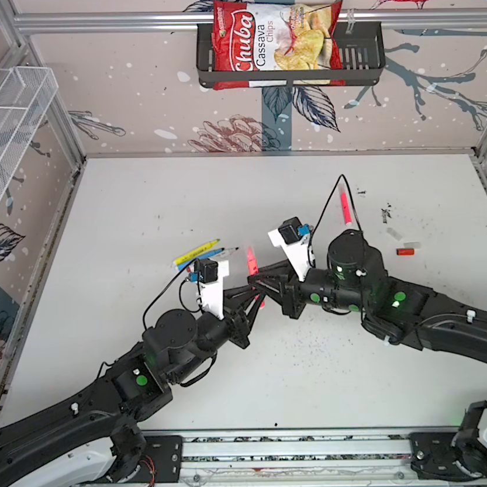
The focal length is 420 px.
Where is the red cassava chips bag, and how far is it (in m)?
(246, 35), 0.891 m
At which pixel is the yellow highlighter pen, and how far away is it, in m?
(205, 247), 1.024 m
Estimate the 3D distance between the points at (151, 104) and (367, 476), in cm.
96.8
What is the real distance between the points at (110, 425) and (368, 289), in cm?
38.0
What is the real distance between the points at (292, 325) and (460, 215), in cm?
53.5
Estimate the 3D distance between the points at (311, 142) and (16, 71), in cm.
76.7
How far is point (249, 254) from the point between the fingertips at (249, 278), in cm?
5.2
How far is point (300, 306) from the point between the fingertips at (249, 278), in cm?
10.4
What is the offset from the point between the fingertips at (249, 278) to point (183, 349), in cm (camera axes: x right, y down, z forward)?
-8.4, 6.0, -16.6
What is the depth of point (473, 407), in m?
0.696
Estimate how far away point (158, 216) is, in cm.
109.8
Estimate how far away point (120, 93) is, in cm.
112.5
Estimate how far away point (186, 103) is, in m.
1.145
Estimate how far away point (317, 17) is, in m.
0.866
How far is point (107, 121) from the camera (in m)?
1.192
